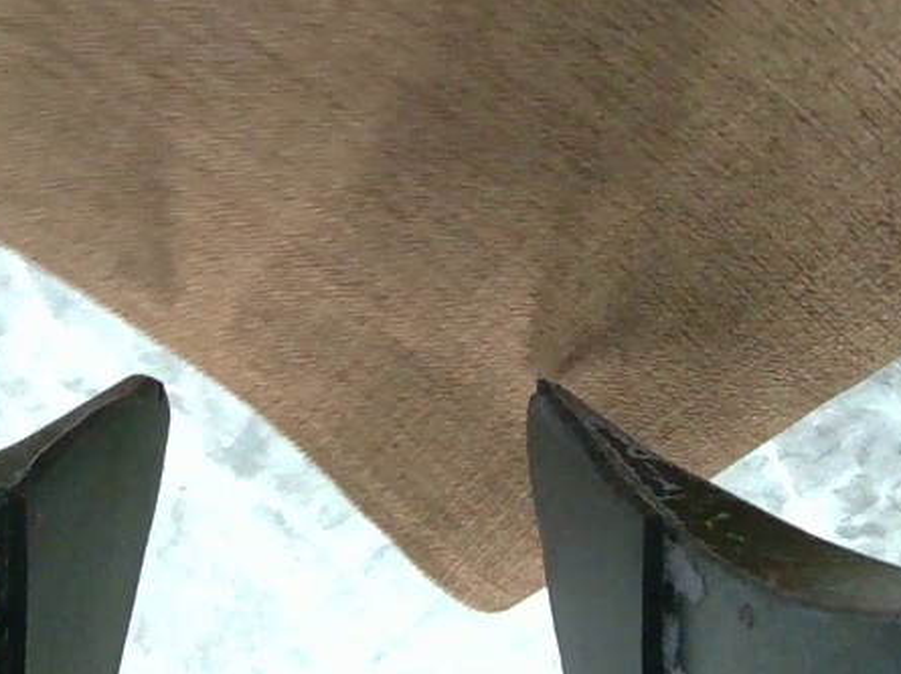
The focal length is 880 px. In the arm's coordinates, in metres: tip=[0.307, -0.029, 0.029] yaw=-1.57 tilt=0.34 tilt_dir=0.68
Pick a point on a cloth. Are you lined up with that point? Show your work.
Cloth: at (610, 96)
Going straight down, the gripper lands at: (369, 326)
Offset right in the image ≈ 0.036 m
Offset up in the image ≈ 0.051 m
Image right, in the arm's axes = (cos(yaw), sin(yaw)) = (cos(-1.57), sin(-1.57)) = (0.001, -1.000)
Image up, in the arm's axes = (-sin(yaw), cos(yaw)) = (1.000, 0.001)
Move = offset right × image right + offset up × image up = 0.036 × (0.001, -1.000) + 0.051 × (1.000, 0.001) = (0.051, -0.036) m
New position = tip + move = (0.307, -0.029) + (0.051, -0.036) = (0.358, -0.065) m
Distance to move = √(0.051² + (-0.036)²) = 0.062 m
Lined up (within 0.02 m)? 0.062 ≥ 0.02, so no
